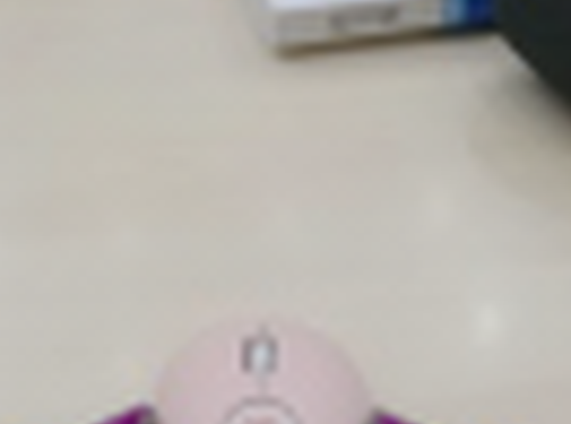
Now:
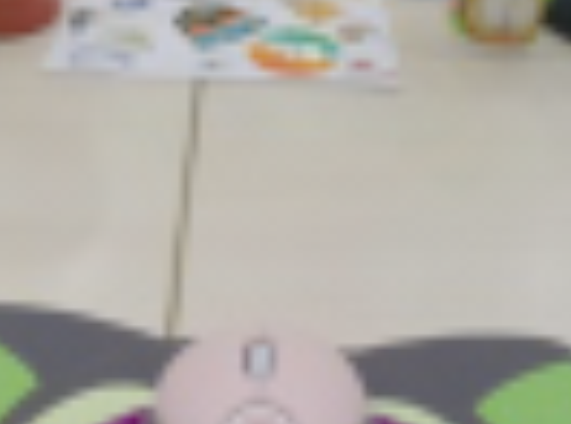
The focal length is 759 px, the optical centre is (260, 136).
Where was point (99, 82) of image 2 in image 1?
out of view
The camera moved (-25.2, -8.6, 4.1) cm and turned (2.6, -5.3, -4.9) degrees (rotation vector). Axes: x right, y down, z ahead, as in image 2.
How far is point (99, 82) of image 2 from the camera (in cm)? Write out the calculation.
Match in image 1: out of view, so can't triangulate
Estimated depth: about 42.5 cm
